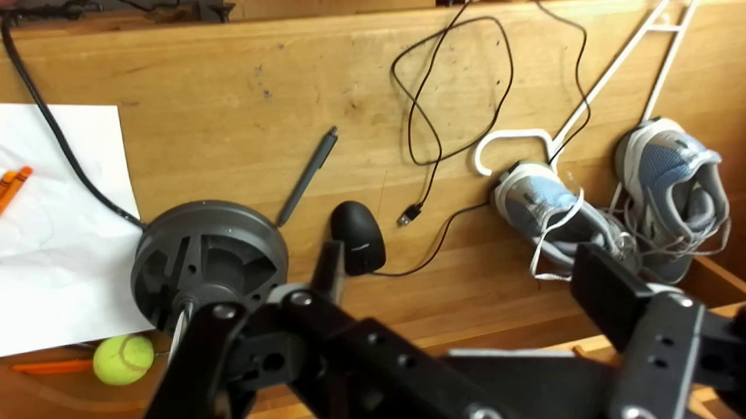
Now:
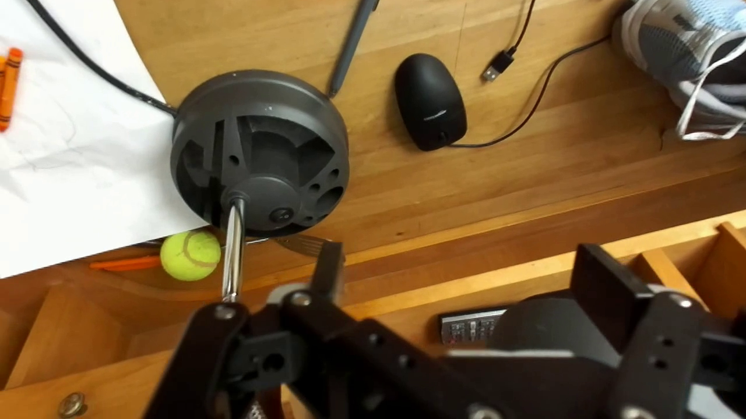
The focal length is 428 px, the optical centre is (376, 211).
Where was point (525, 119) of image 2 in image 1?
[432, 256]
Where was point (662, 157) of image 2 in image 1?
[541, 296]
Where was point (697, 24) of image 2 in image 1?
[536, 201]
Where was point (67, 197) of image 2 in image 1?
[20, 294]
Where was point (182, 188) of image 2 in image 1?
[137, 291]
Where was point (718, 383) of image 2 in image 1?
on the gripper
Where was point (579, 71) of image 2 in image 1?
[469, 224]
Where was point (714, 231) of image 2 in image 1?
[570, 352]
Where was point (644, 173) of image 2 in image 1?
[529, 308]
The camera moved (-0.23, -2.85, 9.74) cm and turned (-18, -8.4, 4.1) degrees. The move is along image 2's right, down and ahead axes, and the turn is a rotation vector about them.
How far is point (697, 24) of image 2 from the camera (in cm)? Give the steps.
Match in image 1: (536, 201)
Lens distortion: small
Corrected for the turn = (536, 201) rotated by (18, 8.4, -4.1) degrees = (620, 39)
Shift in x = 620 − 697 = -77 px
Pixels from centre = 620 − 376 = 244 px
Depth = (focal length × move right − pixels from centre × move ahead) ÷ shift = (428 × (-0.23) − 244 × 9.74) ÷ (-77) = (-98.44 − 2376.56) ÷ (-77) = -2475 ÷ (-77) = 32.1 cm
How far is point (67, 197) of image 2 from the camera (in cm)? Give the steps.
Match in image 1: (20, 294)
Lens distortion: small
Corrected for the turn = (20, 294) rotated by (18, 8.4, -4.1) degrees = (122, 177)
Shift in x = 122 − 67 = 55 px
Pixels from centre = 122 − 376 = -254 px
Depth = (focal length × move right − pixels from centre × move ahead) ÷ shift = (428 × (-0.23) − (-254) × 9.74) ÷ 55 = (-98.44 − (-2473.96)) ÷ 55 = 2375.52 ÷ 55 = 43.2 cm
